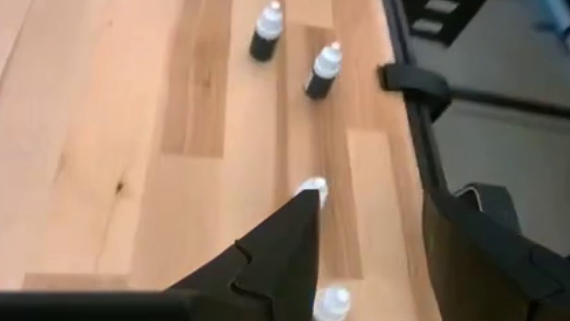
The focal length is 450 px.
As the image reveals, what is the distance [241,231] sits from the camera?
269mm

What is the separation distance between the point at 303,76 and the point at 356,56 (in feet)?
0.189

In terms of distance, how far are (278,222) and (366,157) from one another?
0.240 metres

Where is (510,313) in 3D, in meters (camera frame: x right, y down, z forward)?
(0.032, 0.022, 0.061)

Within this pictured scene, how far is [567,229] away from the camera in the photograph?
145.0cm

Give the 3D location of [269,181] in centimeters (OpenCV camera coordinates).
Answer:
(-0.9, 1.3, 29.0)

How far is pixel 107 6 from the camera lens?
331 millimetres

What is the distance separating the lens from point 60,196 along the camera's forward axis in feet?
0.838

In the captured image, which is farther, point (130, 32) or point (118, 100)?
point (130, 32)

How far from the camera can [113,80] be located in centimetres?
30.1

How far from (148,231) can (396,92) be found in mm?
218

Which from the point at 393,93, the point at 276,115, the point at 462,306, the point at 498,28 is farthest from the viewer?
the point at 498,28

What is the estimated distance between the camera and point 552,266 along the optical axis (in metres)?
0.063

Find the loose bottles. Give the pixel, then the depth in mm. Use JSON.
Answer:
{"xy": [325, 70], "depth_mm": 308}

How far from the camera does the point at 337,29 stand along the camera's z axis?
38.0 centimetres

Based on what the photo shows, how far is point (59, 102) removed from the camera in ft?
0.930

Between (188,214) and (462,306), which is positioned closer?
(462,306)

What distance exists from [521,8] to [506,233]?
2.535 m
